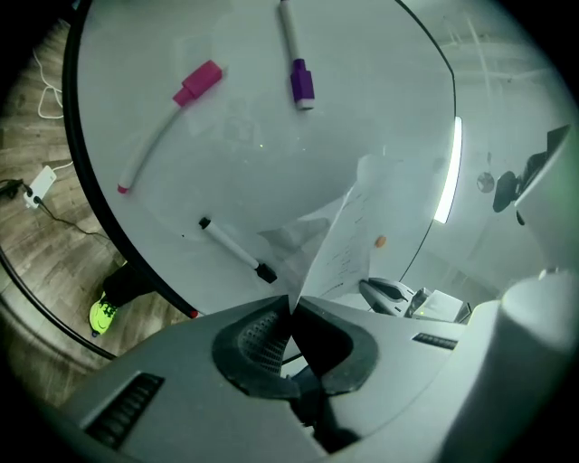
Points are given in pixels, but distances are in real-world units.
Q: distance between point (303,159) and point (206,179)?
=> Roughly 0.09 m in a straight line.
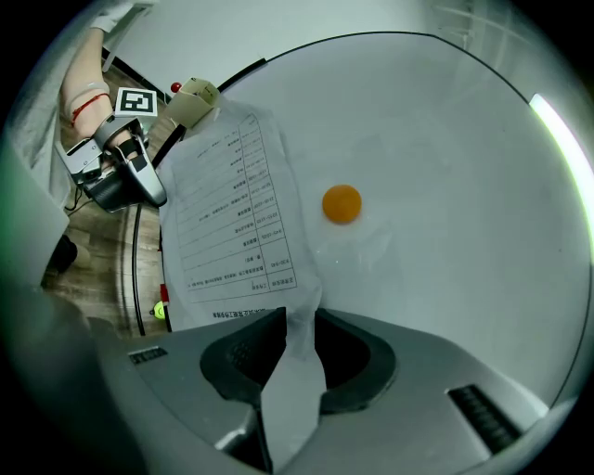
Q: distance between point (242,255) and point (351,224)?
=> Roughly 0.10 m in a straight line.
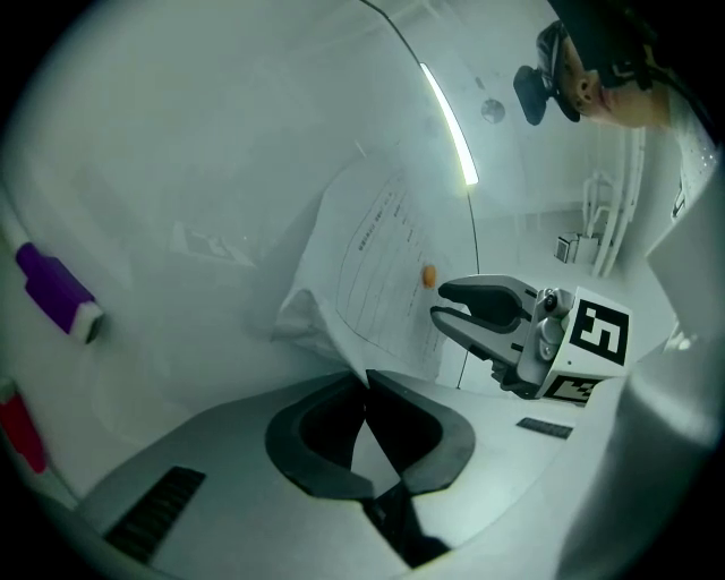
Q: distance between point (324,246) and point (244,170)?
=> Roughly 0.06 m in a straight line.
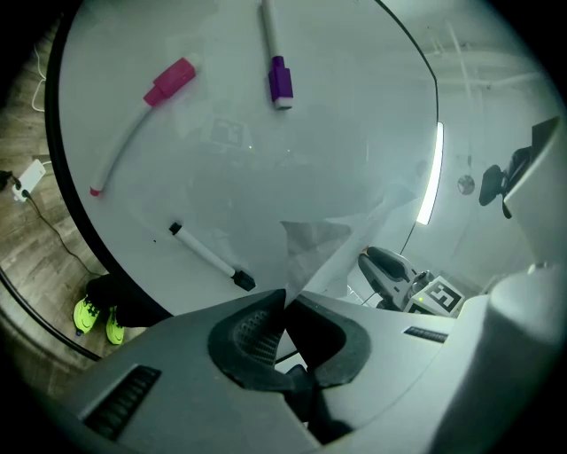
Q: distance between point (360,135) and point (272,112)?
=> Roughly 0.12 m in a straight line.
